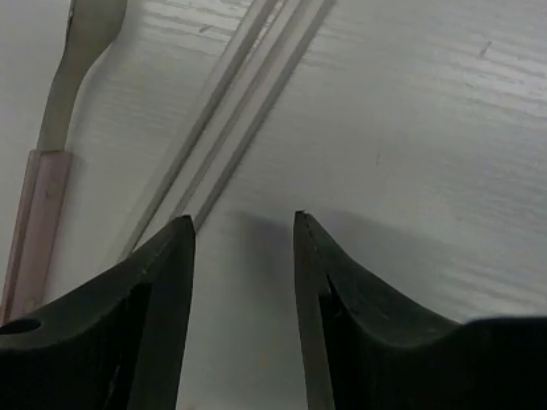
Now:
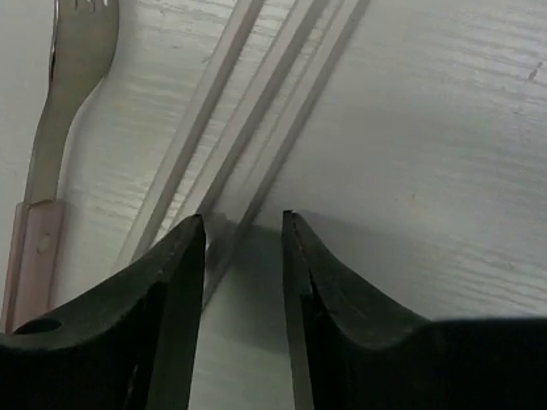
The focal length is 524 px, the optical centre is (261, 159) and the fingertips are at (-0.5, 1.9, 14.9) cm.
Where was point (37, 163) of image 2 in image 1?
[50, 114]
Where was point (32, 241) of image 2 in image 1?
[42, 185]
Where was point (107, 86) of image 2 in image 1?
[116, 53]
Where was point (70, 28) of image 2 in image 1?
out of view
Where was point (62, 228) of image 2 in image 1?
[69, 178]
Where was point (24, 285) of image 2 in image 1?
[32, 228]
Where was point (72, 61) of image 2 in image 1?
[86, 24]
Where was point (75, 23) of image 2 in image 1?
out of view
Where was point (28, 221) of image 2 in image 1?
[39, 166]
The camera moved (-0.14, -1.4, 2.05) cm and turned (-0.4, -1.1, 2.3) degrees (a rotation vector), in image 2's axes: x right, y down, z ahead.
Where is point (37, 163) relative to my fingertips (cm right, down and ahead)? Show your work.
Match in image 1: (50, 114)
Lens distortion: small
Corrected for the turn = (50, 114) rotated by (0.4, 1.1, -2.3) degrees = (60, 119)
Shift in y = 119 − 163 = -44 px
Pixels from centre = 119 − 159 = -40 px
Depth = (focal length × move down − pixels from centre × move ahead) ÷ shift = (524 × (-1.4) − (-40) × 2.05) ÷ (-44) = (-733.6 − (-82)) ÷ (-44) = -651.6 ÷ (-44) = 14.8 cm
Right of the camera = (x − centre x) × depth ÷ focal length = (37 − 261) × 14.8 ÷ 524 = -6.3 cm
Down from the camera = (y − centre y) × depth ÷ focal length = (163 − 159) × 14.8 ÷ 524 = 0.1 cm
Offset = (right, down, depth) − fingertips = (-6.3, 0.1, 14.8) − (-0.5, 1.9, 14.9) = (-5.8, -1.8, -0.1) cm
Is that point where the fingertips would close? no
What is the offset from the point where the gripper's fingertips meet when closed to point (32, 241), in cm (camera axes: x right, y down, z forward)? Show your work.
Match in image 1: (42, 185)
Lens distortion: small
Corrected for the turn = (42, 185) rotated by (0.4, 1.1, -2.3) degrees = (55, 190)
Shift in y = 190 − 241 = -51 px
Pixels from centre = 190 − 159 = 31 px
Depth = (focal length × move down − pixels from centre × move ahead) ÷ shift = (524 × (-1.4) − 31 × 2.05) ÷ (-51) = (-733.6 − 63.55) ÷ (-51) = -797.15 ÷ (-51) = 15.6 cm
Right of the camera = (x − centre x) × depth ÷ focal length = (32 − 261) × 15.6 ÷ 524 = -6.8 cm
Down from the camera = (y − centre y) × depth ÷ focal length = (241 − 159) × 15.6 ÷ 524 = 2.4 cm
Offset = (right, down, depth) − fingertips = (-6.8, 2.4, 15.6) − (-0.5, 1.9, 14.9) = (-6.3, 0.5, 0.7) cm
Is that point where the fingertips would close? no
